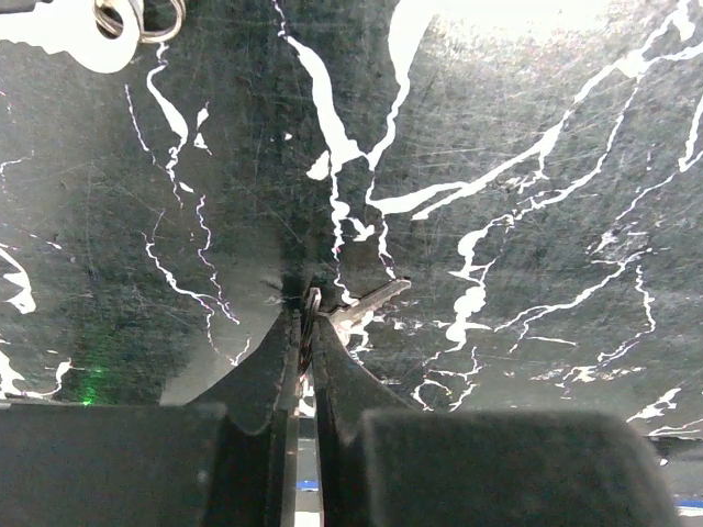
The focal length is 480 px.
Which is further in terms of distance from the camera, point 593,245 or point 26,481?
point 593,245

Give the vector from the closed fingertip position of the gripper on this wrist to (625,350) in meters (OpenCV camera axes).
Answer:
(0.107, 0.010, 0.018)

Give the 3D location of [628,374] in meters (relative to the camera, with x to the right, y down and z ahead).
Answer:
(0.101, 0.041, 0.180)

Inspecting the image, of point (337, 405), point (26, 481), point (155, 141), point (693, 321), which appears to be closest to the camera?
point (26, 481)

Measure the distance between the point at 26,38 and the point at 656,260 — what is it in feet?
0.505

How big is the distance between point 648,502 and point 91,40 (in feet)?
0.325

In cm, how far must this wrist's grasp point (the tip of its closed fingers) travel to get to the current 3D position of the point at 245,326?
2.1

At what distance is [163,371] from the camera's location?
0.576 feet

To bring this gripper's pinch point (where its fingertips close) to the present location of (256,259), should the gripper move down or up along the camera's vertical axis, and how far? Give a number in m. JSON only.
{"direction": "up", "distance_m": 0.020}

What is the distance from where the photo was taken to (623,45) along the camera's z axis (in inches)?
3.45

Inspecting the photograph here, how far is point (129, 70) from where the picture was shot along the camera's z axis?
0.286 ft

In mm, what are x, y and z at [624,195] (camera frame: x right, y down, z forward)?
(63, -16, 114)

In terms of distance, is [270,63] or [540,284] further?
[540,284]

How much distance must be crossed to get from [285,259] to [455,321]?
0.192 feet

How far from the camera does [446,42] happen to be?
0.086 metres

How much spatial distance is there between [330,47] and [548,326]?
0.113m

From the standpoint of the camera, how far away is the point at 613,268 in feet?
0.440

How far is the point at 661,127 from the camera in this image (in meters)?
0.101

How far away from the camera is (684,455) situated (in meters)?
0.253

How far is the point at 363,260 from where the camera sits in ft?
0.425

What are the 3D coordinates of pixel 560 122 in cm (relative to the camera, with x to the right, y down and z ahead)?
(4.2, -2.8, 9.9)

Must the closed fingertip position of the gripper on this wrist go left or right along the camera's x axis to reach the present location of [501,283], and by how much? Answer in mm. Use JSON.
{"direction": "right", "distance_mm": 57}

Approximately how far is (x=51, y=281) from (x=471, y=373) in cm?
14.5

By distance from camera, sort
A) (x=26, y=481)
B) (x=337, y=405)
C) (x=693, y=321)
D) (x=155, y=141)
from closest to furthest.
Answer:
(x=26, y=481)
(x=337, y=405)
(x=155, y=141)
(x=693, y=321)

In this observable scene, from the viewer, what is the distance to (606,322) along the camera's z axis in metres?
0.153

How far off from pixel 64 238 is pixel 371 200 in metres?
0.082

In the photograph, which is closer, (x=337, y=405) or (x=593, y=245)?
(x=337, y=405)
